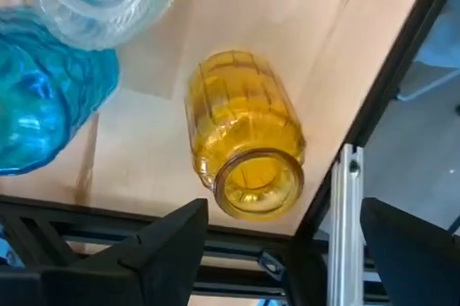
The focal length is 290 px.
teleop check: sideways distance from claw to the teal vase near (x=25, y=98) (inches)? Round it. 4 in left.
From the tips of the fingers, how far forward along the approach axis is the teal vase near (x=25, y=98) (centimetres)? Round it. It's 1 cm.
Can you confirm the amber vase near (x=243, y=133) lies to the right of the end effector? no
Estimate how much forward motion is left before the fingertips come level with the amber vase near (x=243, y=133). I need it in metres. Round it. Roughly 0.02 m ahead of the tips.
